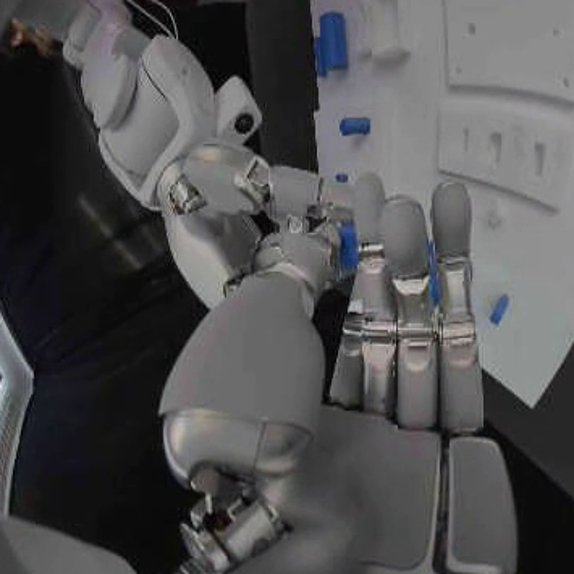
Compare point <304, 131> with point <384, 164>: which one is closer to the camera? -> Point <384, 164>
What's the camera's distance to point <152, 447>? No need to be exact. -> 63 centimetres
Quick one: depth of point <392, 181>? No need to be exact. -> 22 centimetres
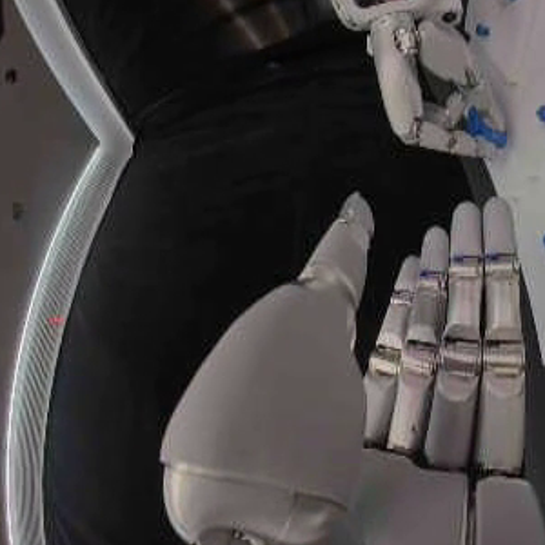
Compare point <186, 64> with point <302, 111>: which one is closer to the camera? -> Point <302, 111>
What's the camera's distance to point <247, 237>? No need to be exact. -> 91 centimetres
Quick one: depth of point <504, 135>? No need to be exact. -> 18 centimetres
